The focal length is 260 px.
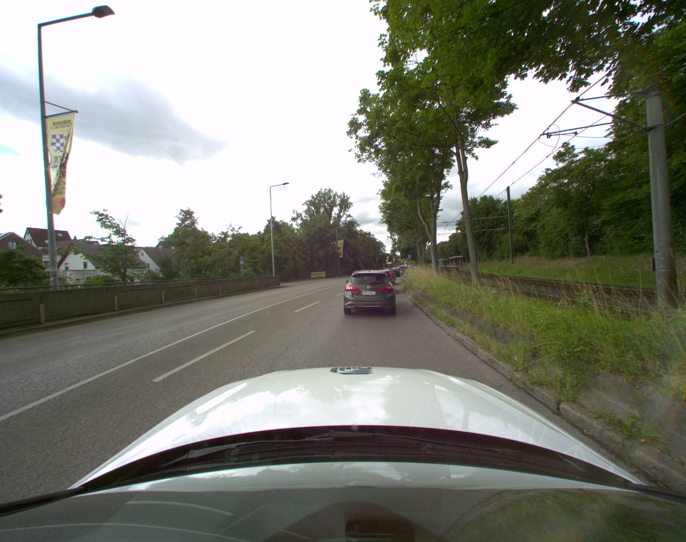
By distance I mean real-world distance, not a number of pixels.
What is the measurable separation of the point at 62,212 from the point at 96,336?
633 cm

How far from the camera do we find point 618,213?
59.8 ft

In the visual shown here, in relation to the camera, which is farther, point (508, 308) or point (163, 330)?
point (163, 330)

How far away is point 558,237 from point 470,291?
1014 inches

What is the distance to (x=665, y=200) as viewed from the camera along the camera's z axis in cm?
790

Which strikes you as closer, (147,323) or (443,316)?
(443,316)

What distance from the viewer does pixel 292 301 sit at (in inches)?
498

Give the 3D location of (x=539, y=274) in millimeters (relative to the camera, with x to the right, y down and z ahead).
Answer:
(17899, 415, 23925)

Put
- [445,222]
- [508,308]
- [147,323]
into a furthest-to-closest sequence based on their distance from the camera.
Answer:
1. [445,222]
2. [147,323]
3. [508,308]

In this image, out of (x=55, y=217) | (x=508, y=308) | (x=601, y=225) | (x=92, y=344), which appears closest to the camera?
(x=508, y=308)

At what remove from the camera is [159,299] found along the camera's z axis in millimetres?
11411

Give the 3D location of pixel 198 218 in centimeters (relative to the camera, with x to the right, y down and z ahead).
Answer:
(-1456, -489, 2507)

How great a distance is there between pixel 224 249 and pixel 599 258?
116ft

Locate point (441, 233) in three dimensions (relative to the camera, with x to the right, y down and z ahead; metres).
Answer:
(12.99, -4.84, 35.44)

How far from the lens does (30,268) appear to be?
11.3 m

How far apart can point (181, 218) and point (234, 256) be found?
907 centimetres

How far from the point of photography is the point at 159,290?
37.7 ft

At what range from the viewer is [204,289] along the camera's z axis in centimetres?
1445

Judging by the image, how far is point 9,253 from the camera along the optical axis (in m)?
12.3

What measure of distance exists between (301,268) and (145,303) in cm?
3246

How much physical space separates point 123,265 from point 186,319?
15427 millimetres

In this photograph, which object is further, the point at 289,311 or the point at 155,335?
the point at 289,311

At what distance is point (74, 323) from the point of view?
7.67 metres
